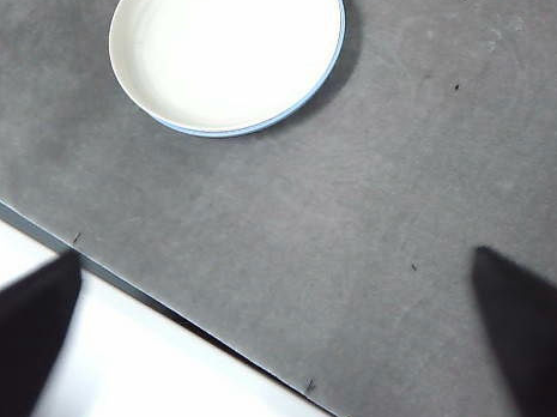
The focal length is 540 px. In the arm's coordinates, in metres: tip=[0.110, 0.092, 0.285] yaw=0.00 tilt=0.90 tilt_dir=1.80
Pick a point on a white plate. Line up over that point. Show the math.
White plate: at (225, 30)
Spot straight below the gripper: (383, 373)
Error right in the image ~ -0.115 m
Error up in the image ~ 0.282 m
Image right, in the arm's axes = (cos(yaw), sin(yaw)) = (cos(0.00), sin(0.00)) = (1.000, 0.000)
Image up, in the arm's axes = (-sin(yaw), cos(yaw)) = (0.000, 1.000)
Move = error right * image right + error up * image up = -0.115 * (1.000, 0.000) + 0.282 * (0.000, 1.000) = (-0.115, 0.282) m
Goal = tip + move = (0.110, 0.092) + (-0.115, 0.282) = (-0.005, 0.374) m
Length of the move = sqrt((-0.115)**2 + 0.282**2) = 0.305 m
Already lined up (within 0.02 m)? 0.305 >= 0.02, so no
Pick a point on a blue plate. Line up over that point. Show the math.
Blue plate: at (322, 74)
Spot straight below the gripper: (383, 373)
Error right in the image ~ -0.028 m
Error up in the image ~ 0.221 m
Image right, in the arm's axes = (cos(yaw), sin(yaw)) = (cos(0.00), sin(0.00)) = (1.000, 0.000)
Image up, in the arm's axes = (-sin(yaw), cos(yaw)) = (0.000, 1.000)
Move = error right * image right + error up * image up = -0.028 * (1.000, 0.000) + 0.221 * (0.000, 1.000) = (-0.028, 0.221) m
Goal = tip + move = (0.110, 0.092) + (-0.028, 0.221) = (0.082, 0.313) m
Length of the move = sqrt((-0.028)**2 + 0.221**2) = 0.223 m
Already lined up (within 0.02 m)? 0.223 >= 0.02, so no
